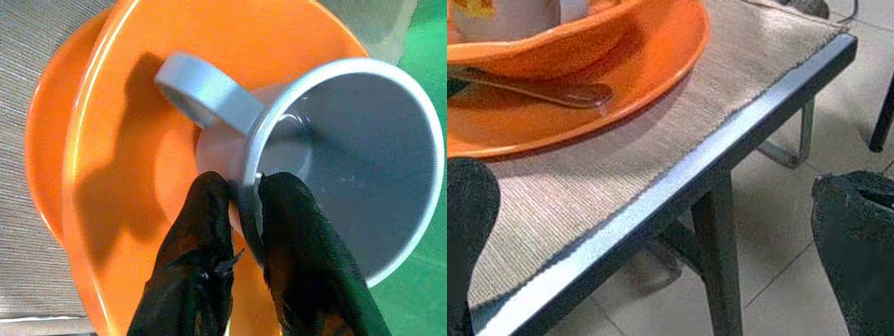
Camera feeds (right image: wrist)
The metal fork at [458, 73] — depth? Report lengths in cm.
25.6 centimeters

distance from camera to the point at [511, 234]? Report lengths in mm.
205 millimeters

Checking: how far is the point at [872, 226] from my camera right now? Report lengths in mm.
85 millimeters

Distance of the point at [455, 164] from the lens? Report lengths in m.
0.085 meters

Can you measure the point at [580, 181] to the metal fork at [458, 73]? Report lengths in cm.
9.9 centimeters

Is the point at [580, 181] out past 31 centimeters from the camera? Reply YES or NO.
NO

